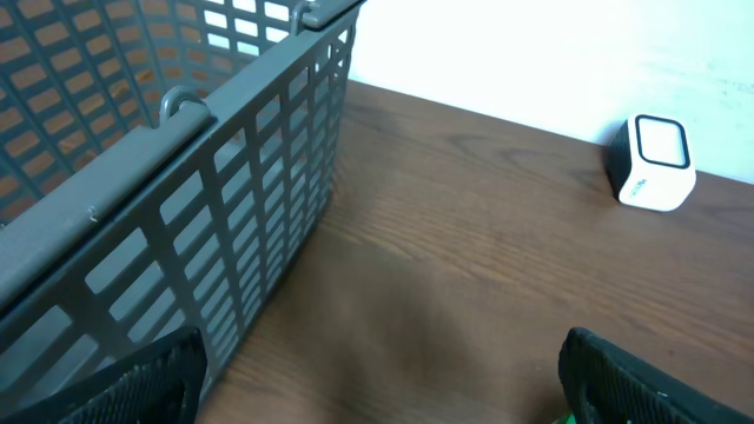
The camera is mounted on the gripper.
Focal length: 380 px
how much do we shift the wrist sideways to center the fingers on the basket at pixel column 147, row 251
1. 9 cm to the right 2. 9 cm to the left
2
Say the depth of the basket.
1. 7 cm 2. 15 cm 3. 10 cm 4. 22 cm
2
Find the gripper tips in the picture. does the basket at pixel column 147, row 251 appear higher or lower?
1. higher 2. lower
1
